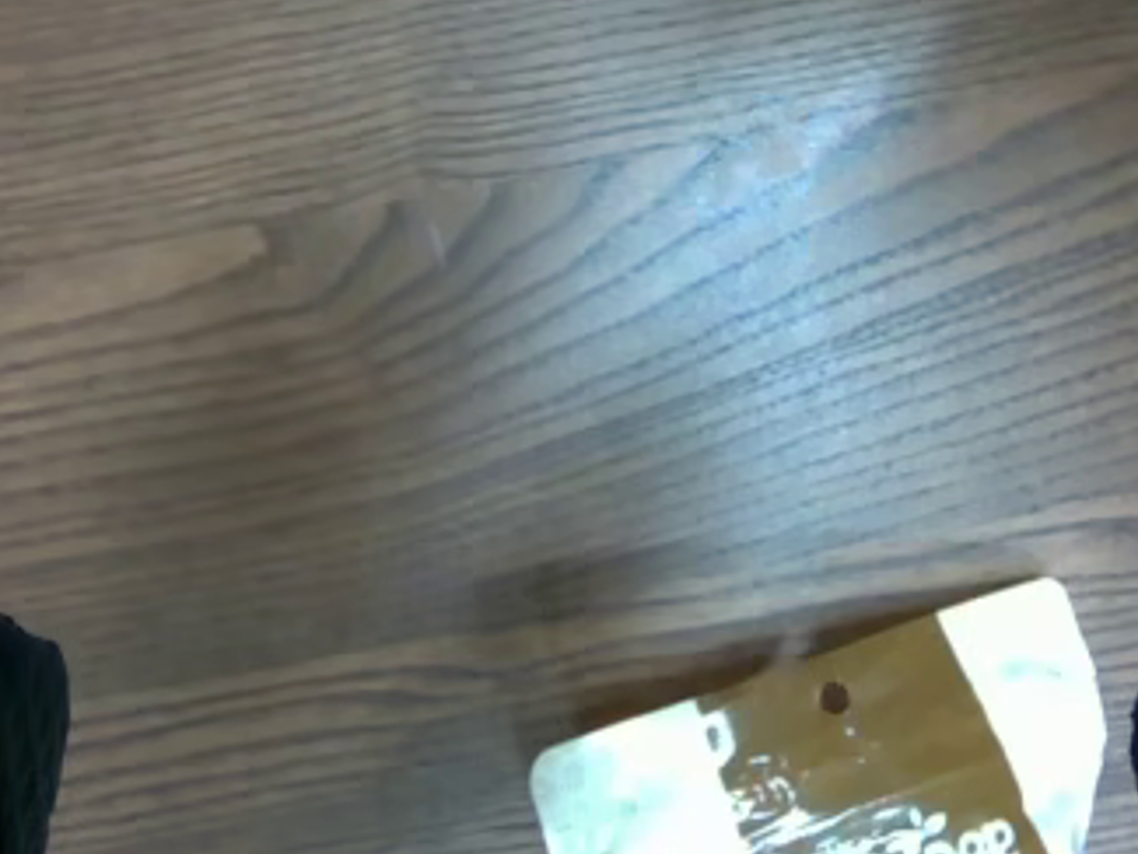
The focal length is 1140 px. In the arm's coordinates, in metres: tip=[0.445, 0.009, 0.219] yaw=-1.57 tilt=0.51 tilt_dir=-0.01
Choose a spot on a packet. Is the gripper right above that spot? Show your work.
Packet: at (870, 782)
Where the gripper would land: (576, 445)
Gap right in the image ≈ 0.071 m
Gap up in the image ≈ -0.075 m
Image right, in the arm's axes = (cos(yaw), sin(yaw)) = (cos(-1.57), sin(-1.57)) = (0.001, -1.000)
Image up, in the arm's axes = (-sin(yaw), cos(yaw)) = (1.000, 0.001)
Move = gap right * image right + gap up * image up = 0.071 * (0.001, -1.000) + (-0.075) * (1.000, 0.001) = (-0.075, -0.071) m
Target = tip + move = (0.445, 0.009) + (-0.075, -0.071) = (0.370, -0.062) m
Length of the move = sqrt((-0.075)^2 + (-0.071)^2) = 0.103 m
Lined up (within 0.02 m)? 0.103 >= 0.02, so no
